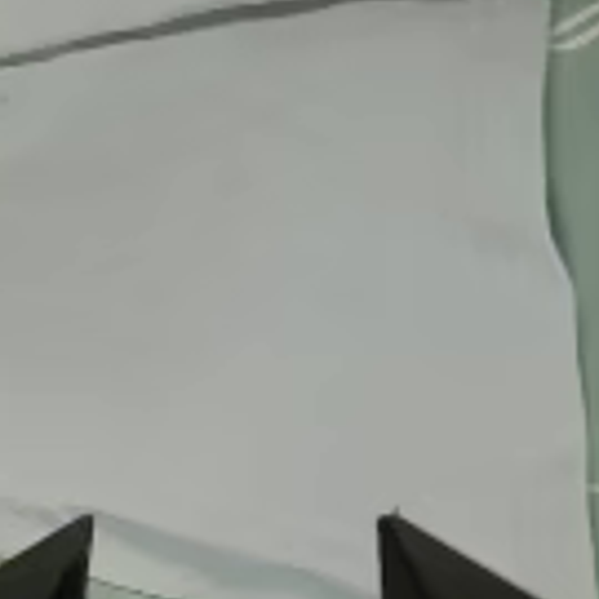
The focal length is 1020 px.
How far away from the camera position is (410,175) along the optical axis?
269 mm

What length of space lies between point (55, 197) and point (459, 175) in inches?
5.84

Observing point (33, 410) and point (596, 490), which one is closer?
point (596, 490)

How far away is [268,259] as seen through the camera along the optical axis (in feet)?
0.994

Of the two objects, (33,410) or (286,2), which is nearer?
(286,2)

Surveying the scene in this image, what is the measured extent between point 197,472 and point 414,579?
0.179 m

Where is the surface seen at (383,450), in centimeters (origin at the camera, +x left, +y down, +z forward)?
(-2.4, 4.4, 29.6)

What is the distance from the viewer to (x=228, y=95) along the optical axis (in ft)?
0.963

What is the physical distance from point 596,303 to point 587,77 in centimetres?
5.3

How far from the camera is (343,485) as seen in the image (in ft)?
1.010

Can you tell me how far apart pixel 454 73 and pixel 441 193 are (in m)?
0.030

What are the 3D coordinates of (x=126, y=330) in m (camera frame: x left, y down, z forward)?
(0.059, 0.011, 0.342)

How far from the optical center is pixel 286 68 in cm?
28.0

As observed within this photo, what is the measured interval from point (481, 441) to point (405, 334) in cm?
3.5

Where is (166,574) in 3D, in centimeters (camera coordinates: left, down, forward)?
(4.8, 9.9, 35.9)

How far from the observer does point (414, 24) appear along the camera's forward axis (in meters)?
0.256

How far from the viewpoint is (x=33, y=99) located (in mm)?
336

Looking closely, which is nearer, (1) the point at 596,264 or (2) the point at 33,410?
(1) the point at 596,264

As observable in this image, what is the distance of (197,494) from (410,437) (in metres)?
0.088

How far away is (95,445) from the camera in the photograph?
364mm

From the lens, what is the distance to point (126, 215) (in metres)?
0.328
